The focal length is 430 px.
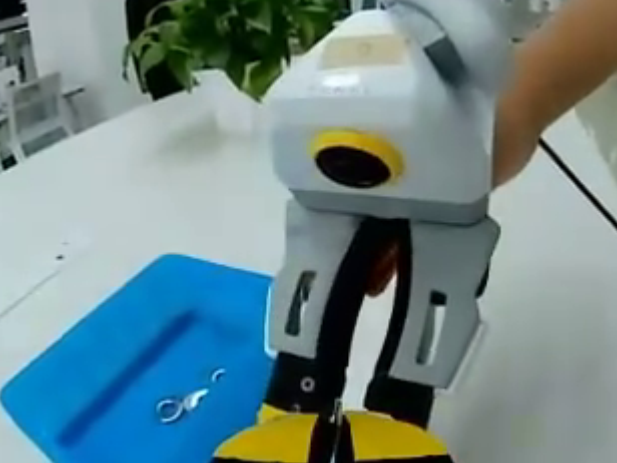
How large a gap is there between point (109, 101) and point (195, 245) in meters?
2.889

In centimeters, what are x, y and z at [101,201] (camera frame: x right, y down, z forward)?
(-29.6, -4.2, 55.1)

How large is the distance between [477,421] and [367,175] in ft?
0.546

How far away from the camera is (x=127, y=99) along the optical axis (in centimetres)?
284.2

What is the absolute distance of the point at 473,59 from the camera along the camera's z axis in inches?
4.22

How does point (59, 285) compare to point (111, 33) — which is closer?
point (59, 285)

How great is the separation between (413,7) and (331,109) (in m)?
0.044

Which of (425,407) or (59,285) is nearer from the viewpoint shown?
(425,407)

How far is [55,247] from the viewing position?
0.444 m

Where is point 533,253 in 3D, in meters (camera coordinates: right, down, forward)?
(0.197, 0.020, 0.333)

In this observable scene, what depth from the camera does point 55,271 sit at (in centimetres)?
39.5

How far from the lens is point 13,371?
26.6cm

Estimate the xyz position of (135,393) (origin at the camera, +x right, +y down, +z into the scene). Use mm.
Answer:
(-114, 106, 246)

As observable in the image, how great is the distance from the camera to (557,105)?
0.579ft

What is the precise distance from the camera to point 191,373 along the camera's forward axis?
0.260 meters

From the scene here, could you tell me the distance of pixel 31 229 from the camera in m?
0.498

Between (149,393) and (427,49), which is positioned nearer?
(427,49)

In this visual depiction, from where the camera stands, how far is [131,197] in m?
0.548

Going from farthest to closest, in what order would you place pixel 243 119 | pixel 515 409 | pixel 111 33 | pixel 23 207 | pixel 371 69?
1. pixel 111 33
2. pixel 243 119
3. pixel 23 207
4. pixel 515 409
5. pixel 371 69

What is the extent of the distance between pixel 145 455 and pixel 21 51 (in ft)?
20.401

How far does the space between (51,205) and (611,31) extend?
2.262 ft

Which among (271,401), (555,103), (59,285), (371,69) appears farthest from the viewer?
(59,285)

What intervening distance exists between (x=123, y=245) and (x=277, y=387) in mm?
337
